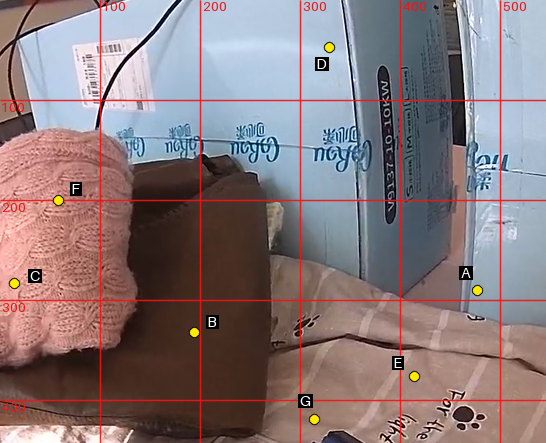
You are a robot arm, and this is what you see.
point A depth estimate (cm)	34.4
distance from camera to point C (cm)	29.4
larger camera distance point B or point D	point D
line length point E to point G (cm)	6.7
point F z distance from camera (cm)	30.5
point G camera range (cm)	30.0
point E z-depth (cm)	31.4
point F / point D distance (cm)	20.4
